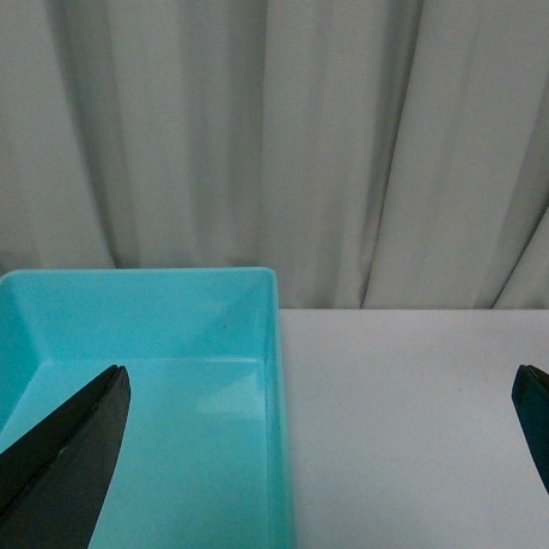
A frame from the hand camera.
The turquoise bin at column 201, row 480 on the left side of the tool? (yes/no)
Yes
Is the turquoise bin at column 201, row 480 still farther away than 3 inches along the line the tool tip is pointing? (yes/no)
Yes
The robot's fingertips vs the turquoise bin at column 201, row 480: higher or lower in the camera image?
Higher
